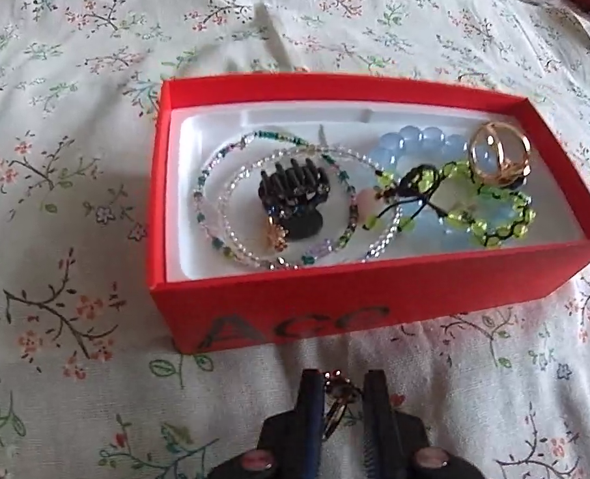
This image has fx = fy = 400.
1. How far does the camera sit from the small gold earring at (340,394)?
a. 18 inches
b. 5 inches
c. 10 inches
b. 5 inches
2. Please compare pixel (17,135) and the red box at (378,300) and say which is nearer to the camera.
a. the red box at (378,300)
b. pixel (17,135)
a. the red box at (378,300)
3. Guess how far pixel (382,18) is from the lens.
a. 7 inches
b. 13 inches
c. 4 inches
b. 13 inches
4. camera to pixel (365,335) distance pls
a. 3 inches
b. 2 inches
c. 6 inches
c. 6 inches
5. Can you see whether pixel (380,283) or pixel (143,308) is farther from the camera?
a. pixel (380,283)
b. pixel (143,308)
b. pixel (143,308)
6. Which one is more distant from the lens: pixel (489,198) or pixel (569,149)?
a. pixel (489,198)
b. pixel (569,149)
b. pixel (569,149)
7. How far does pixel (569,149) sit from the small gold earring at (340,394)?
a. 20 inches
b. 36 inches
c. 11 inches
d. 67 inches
c. 11 inches
